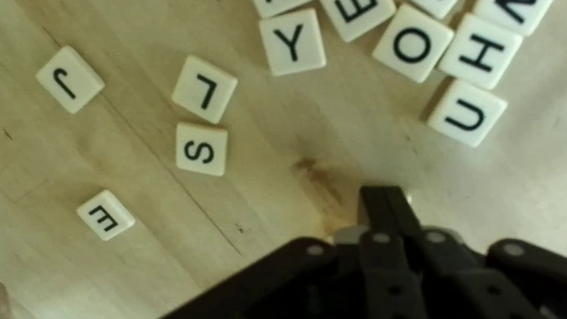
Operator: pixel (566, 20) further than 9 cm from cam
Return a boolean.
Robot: true
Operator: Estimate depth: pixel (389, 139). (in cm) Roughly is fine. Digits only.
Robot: 17
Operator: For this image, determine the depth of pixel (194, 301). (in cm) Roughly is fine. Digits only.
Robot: 10
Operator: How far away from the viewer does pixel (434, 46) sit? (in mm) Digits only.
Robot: 146
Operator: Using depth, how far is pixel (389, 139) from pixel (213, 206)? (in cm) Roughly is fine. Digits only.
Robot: 8
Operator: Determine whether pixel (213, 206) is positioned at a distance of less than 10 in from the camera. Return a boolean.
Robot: true
